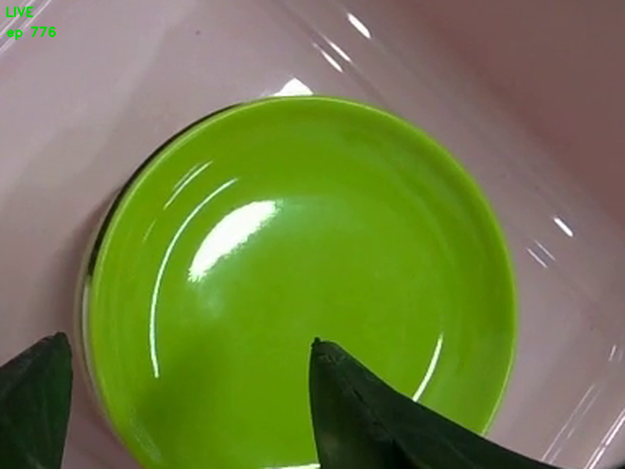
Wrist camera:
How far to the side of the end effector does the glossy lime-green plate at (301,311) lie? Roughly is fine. To line the gripper up with the glossy lime-green plate at (301,311), it needs to move 3 centimeters right.
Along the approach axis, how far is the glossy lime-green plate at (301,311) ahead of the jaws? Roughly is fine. Moving straight along its axis, the tool tip reaches the level of the glossy lime-green plate at (301,311) after 5 centimeters.
